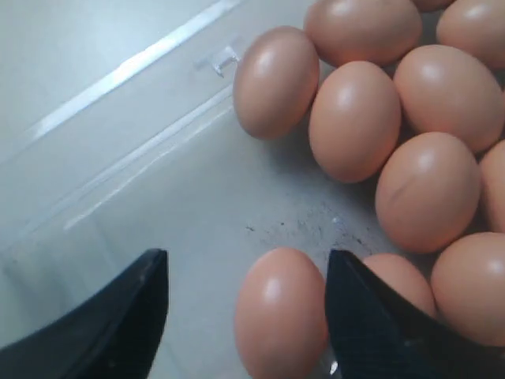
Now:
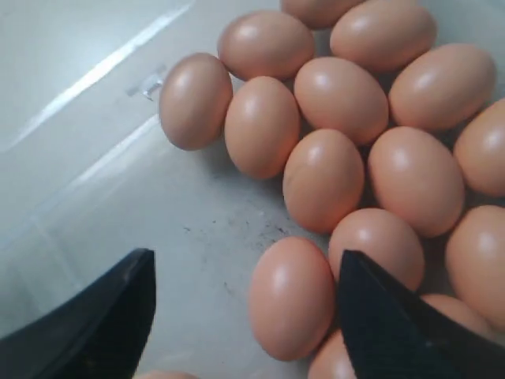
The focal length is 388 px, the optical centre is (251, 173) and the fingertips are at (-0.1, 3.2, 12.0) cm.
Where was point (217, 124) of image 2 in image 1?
[301, 112]
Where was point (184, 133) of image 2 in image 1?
[261, 118]
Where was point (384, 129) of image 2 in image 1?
[500, 138]
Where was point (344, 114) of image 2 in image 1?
[456, 115]
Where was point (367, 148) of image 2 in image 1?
[478, 159]
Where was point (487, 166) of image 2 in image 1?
out of view
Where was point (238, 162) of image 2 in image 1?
[323, 159]
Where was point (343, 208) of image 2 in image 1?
[456, 229]
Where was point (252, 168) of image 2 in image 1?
[340, 169]
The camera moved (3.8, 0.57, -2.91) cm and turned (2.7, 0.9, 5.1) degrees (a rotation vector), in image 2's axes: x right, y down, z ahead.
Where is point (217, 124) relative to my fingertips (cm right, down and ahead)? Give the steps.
Match in image 1: (301, 112)
Lens distortion: small
Corrected for the turn = (301, 112) rotated by (-2.7, -0.9, -5.1) degrees = (290, 127)
Parallax in x = 290 − 217 = 73 px
Pixels from centre = 290 − 251 = 39 px
Depth = (focal length × move right − pixels from centre × move ahead) ÷ parallax = (388 × 3.8 − 39 × (-2.91)) ÷ 73 = (1474.4 − (-113.49)) ÷ 73 = 1587.89 ÷ 73 = 21.8 cm
Right of the camera = (x − centre x) × depth ÷ focal length = (217 − 251) × 21.8 ÷ 388 = -1.9 cm
Down from the camera = (y − centre y) × depth ÷ focal length = (124 − 173) × 21.8 ÷ 388 = -2.8 cm
From the fingertips = (right, down, depth) − fingertips = (-1.9, -2.8, 21.8) − (-0.1, 3.2, 12.0) = (-1.8, -6.0, 9.8) cm
Would closing now pinch that exact spot? no
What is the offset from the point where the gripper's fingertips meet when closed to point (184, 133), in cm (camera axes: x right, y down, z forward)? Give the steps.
Match in image 1: (261, 118)
Lens distortion: small
Corrected for the turn = (261, 118) rotated by (-2.7, -0.9, -5.1) degrees = (251, 136)
Parallax in x = 251 − 184 = 67 px
Pixels from centre = 251 − 251 = 0 px
Depth = (focal length × move right − pixels from centre × move ahead) ÷ parallax = (388 × 3.8 − 0 × (-2.91)) ÷ 67 = (1474.4 − 0) ÷ 67 = 1474.4 ÷ 67 = 22.0 cm
Right of the camera = (x − centre x) × depth ÷ focal length = (184 − 251) × 22.0 ÷ 388 = -3.8 cm
Down from the camera = (y − centre y) × depth ÷ focal length = (133 − 173) × 22.0 ÷ 388 = -2.3 cm
From the fingertips = (right, down, depth) − fingertips = (-3.8, -2.3, 22.0) − (-0.1, 3.2, 12.0) = (-3.7, -5.5, 10.0) cm
Would closing now pinch that exact spot? no
